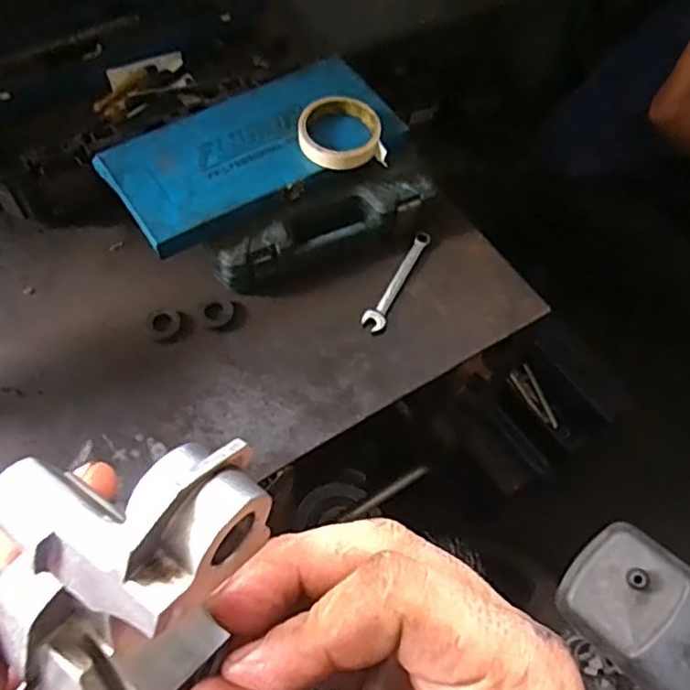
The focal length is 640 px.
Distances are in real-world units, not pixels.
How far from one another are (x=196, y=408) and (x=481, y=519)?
2.634 feet

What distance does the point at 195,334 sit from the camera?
69.4 centimetres

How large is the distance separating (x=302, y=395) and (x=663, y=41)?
4.322 ft

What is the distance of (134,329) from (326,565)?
589mm

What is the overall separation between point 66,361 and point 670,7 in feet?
4.82

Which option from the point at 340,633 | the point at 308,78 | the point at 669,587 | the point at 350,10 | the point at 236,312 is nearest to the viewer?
the point at 340,633

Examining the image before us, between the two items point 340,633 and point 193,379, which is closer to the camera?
point 340,633

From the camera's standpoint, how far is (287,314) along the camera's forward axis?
0.70 m

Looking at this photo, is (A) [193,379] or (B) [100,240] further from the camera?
(B) [100,240]

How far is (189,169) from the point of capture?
69.1cm

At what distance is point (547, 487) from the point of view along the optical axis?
1.27 metres

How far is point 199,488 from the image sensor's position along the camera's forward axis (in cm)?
11.6

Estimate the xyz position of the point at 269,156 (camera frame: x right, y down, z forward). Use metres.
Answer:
(-0.084, -0.209, 0.714)

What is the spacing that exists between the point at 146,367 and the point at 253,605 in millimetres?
560

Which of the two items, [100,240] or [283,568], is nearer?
[283,568]

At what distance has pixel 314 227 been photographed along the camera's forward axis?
2.361 ft

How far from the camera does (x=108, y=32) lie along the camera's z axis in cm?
82.6

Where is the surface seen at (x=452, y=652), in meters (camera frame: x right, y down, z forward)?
(0.024, 0.068, 0.142)

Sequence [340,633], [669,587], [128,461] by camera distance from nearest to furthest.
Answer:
[340,633] → [669,587] → [128,461]

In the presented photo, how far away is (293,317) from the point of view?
69.9cm

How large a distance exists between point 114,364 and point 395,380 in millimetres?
302

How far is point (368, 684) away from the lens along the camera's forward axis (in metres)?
0.19

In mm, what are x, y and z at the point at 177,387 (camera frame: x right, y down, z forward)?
(-176, 45, 671)
